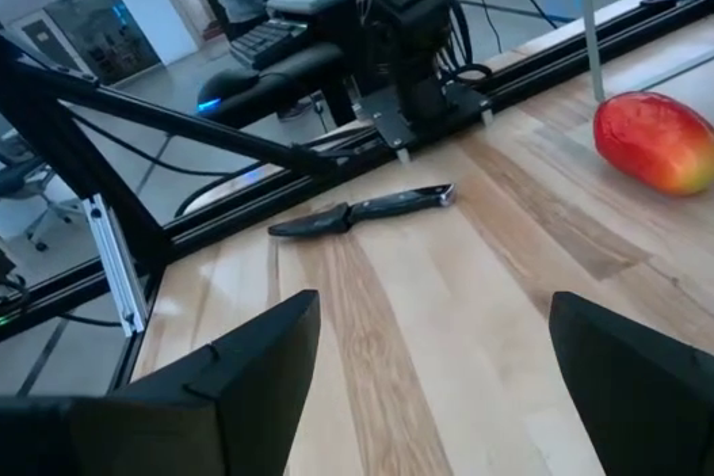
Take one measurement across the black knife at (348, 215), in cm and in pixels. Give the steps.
Actual size ≈ 19.5 cm
Endpoints: (272, 235), (455, 189)
Size in the image = √((455 - 272)² + (235 - 189)²) = 189 px
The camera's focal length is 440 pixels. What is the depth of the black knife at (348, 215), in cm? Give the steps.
Distance from the camera = focal length × actual size / size in the image = 440 × 19.5 / 189 = 45.4 cm
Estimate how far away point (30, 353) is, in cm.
50.8
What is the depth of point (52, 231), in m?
2.963
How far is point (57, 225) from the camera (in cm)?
302.0
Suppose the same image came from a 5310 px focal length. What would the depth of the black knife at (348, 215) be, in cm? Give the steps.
Distance from the camera = focal length × actual size / size in the image = 5310 × 19.5 / 189 = 547.9 cm
